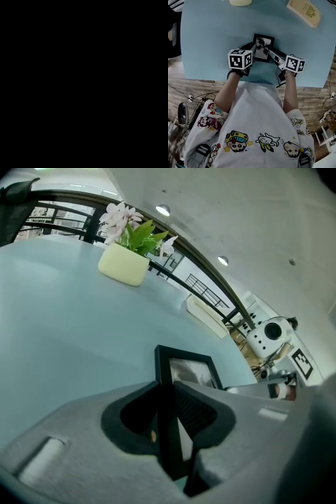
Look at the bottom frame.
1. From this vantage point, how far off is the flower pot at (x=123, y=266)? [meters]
approx. 0.19 meters
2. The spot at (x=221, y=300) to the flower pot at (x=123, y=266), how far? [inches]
approx. 241 inches
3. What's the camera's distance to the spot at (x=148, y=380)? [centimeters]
approx. 11 centimeters
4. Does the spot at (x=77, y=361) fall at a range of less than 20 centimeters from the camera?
yes
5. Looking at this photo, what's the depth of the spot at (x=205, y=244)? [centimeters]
approx. 382 centimeters
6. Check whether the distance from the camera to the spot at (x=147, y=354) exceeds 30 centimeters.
no
